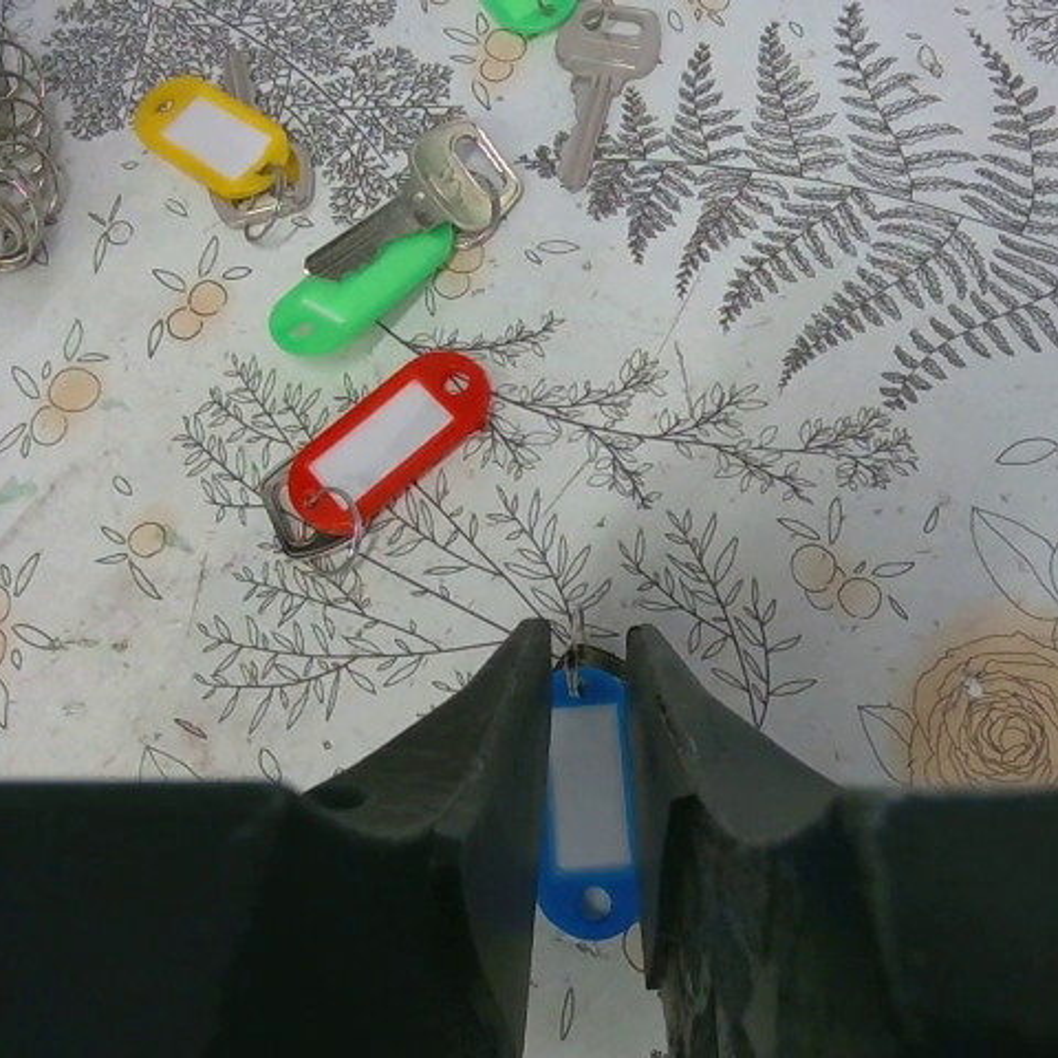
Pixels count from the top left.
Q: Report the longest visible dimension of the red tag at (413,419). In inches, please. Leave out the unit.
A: 1.9
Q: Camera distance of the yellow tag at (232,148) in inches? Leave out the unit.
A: 8.0
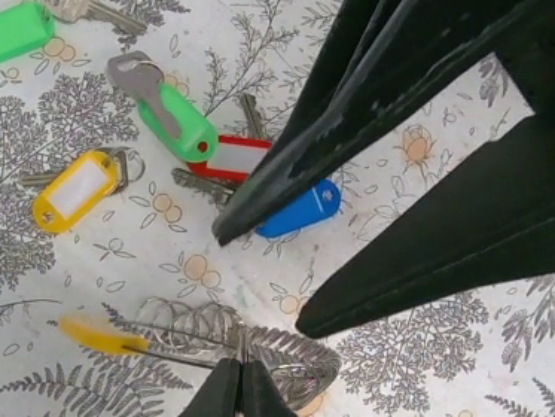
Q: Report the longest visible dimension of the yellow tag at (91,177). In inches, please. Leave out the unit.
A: 1.9
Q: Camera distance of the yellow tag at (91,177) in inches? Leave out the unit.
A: 11.2
